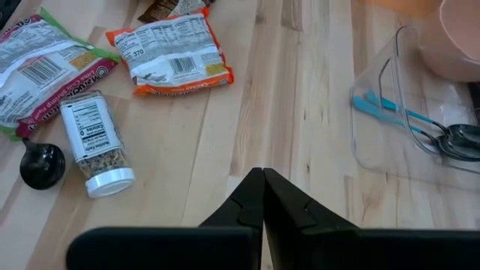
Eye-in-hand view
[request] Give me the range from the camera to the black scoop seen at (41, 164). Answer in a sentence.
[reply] Seen from the camera, the black scoop seen at (41, 164) lies at a depth of 24.5 cm.
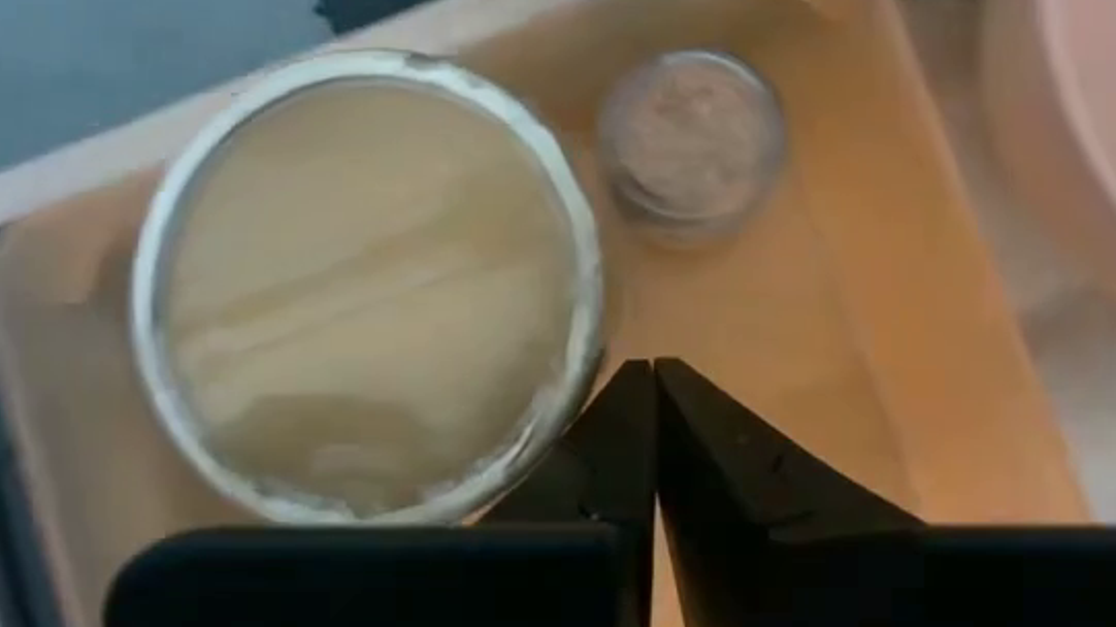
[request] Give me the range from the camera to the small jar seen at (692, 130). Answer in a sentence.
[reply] Seen from the camera, the small jar seen at (692, 130) lies at a depth of 13.3 cm.
